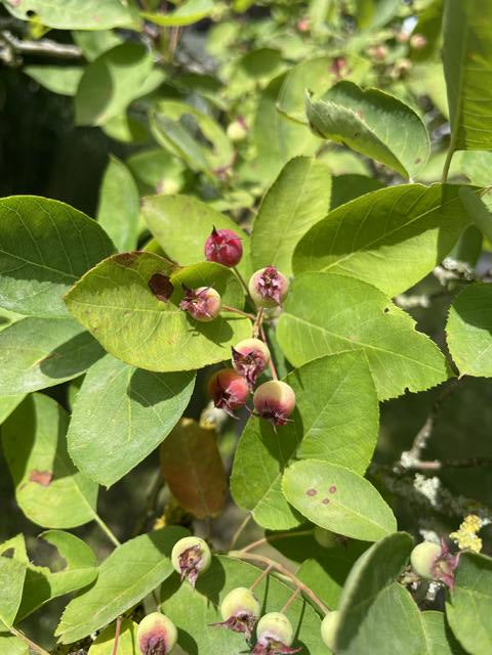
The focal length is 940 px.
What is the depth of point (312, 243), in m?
0.237
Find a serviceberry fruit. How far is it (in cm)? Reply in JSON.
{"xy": [191, 558], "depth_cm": 22.4}
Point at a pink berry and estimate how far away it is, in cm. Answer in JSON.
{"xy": [228, 390], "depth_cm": 21.7}
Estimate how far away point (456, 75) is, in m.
0.198
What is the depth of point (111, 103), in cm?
33.7
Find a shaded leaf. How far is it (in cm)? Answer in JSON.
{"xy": [123, 417], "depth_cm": 21.9}
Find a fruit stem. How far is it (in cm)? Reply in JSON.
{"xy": [284, 572], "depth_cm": 23.4}
